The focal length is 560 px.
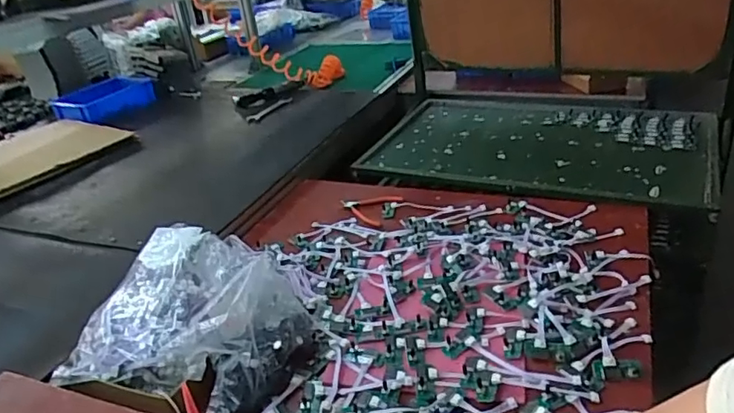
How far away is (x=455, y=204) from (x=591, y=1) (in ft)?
2.294

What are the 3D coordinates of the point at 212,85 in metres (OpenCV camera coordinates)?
(-0.582, -0.459, 2.123)

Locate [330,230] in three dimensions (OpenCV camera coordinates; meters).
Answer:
(-0.073, 0.049, 1.144)

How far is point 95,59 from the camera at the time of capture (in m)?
2.109

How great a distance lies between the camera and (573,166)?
4.326ft

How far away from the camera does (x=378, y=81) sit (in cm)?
190.1

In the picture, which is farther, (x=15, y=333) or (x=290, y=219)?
(x=290, y=219)

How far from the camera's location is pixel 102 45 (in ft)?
6.647

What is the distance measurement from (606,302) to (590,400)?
0.199 m

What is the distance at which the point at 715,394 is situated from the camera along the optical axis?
29.4 centimetres

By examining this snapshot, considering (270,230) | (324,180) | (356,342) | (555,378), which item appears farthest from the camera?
(324,180)

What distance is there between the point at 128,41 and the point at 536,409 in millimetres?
1884

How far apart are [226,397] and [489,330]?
38.8 centimetres

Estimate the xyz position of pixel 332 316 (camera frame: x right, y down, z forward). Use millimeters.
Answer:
(-56, 177, 908)

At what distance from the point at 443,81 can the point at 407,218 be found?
31.54 inches

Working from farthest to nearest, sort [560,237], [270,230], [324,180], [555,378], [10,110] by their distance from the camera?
[10,110], [324,180], [270,230], [560,237], [555,378]

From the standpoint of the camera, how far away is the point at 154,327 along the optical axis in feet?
2.604

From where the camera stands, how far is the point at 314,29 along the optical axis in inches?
105.69

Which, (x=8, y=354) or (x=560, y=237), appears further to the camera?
(x=560, y=237)

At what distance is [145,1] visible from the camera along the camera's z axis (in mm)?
1669

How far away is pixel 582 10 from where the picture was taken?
1.455m

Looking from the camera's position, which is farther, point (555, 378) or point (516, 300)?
point (516, 300)

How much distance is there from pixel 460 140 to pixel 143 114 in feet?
3.487
